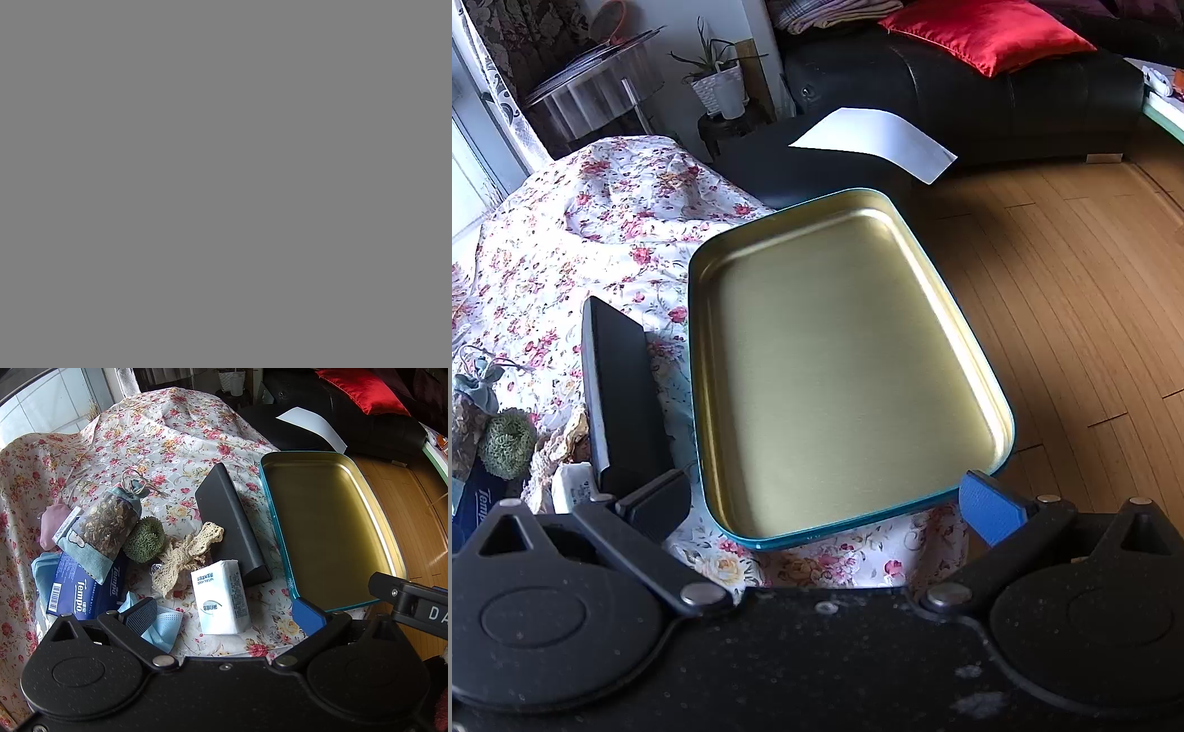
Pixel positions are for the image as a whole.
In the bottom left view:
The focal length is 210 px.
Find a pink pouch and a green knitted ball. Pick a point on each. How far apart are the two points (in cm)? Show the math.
Pink pouch: pixel (50, 528), depth ≈ 26.7 cm
Green knitted ball: pixel (145, 543), depth ≈ 22.6 cm
Gap across the image ≈ 21.5 cm
Depth gap = 26.7 - 22.6 = 4.1 cm
Distance = √(gap across the image² + depth gap²) = √(21.5² + 4.1²) = 21.9 cm
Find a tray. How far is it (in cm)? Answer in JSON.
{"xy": [330, 536], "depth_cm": 29.5}
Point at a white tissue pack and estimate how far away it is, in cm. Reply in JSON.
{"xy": [222, 597], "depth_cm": 19.0}
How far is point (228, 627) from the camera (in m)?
0.19
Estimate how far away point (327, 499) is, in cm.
32.7
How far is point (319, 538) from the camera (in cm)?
29.4
